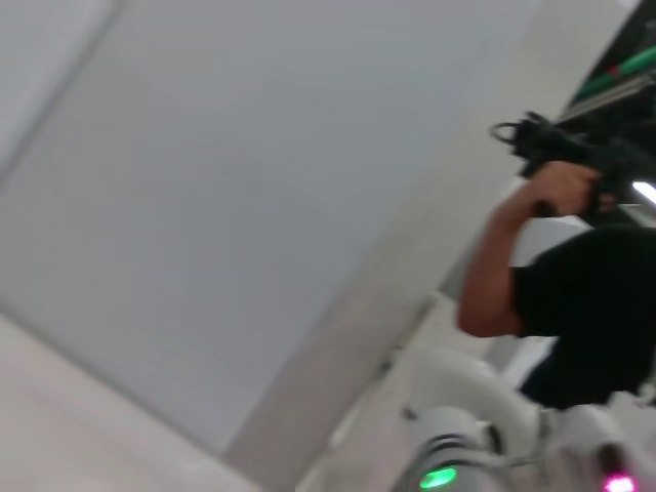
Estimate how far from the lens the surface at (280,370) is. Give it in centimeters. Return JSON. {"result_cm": 75.2}
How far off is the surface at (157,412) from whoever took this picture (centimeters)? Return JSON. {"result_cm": 72.2}
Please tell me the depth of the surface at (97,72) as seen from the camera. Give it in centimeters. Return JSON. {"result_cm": 67.2}
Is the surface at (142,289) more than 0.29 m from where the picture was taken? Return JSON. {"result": true}
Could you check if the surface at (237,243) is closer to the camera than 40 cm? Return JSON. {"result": false}
